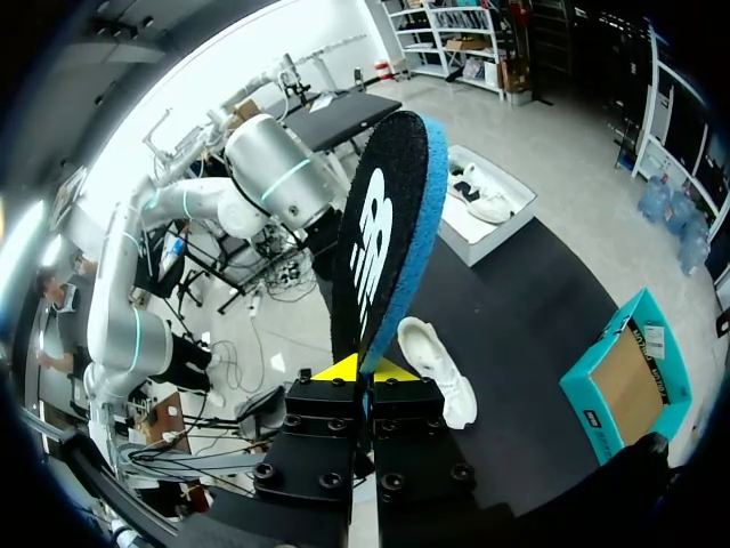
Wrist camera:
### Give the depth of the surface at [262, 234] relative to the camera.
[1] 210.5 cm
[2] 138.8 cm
1

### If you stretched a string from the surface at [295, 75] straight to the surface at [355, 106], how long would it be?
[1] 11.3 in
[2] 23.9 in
2

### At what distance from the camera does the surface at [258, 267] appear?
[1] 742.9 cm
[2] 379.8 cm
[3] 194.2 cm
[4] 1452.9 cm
3

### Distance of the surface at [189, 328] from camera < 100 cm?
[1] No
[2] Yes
1

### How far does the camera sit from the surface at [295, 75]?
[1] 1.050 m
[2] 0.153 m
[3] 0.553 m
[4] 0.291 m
1

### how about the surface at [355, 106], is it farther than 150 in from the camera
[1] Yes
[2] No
2

